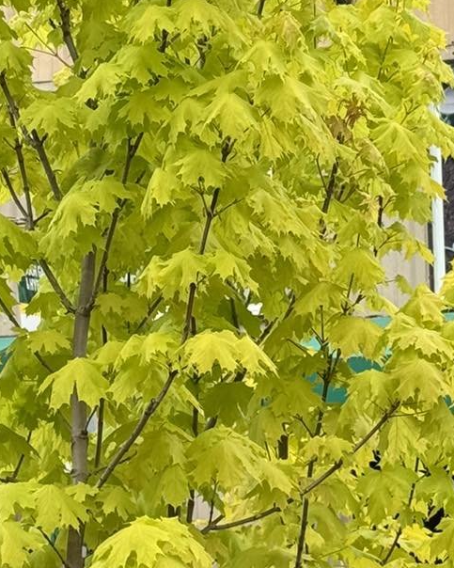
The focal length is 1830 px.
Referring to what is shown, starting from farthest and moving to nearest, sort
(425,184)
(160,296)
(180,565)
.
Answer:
(425,184), (160,296), (180,565)

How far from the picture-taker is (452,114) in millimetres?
13739

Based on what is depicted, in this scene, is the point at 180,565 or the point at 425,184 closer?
the point at 180,565

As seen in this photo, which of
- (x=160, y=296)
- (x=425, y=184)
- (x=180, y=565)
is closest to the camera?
(x=180, y=565)

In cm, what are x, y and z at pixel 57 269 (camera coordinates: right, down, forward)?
(-64, -6, 694)

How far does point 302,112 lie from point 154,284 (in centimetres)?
79

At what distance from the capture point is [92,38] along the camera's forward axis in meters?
6.85

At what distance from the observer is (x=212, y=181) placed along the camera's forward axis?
6.11m

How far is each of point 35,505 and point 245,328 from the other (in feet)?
4.60

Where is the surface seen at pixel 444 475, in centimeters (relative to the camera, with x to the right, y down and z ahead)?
(94, 83, 800)

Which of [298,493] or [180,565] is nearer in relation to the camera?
[180,565]

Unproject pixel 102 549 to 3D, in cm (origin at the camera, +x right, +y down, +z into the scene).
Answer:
(-39, 83, 570)

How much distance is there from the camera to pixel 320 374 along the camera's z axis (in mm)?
7582

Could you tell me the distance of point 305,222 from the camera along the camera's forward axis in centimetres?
698

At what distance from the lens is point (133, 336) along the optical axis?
6274 millimetres

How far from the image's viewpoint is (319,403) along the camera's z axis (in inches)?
284

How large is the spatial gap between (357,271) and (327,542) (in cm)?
141

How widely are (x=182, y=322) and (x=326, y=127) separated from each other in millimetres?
1031

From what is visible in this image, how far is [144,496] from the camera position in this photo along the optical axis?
656 centimetres

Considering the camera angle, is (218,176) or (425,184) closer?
(218,176)

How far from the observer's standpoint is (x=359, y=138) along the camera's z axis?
7254 millimetres

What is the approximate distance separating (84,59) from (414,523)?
9.15ft

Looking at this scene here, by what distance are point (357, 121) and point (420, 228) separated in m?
6.08
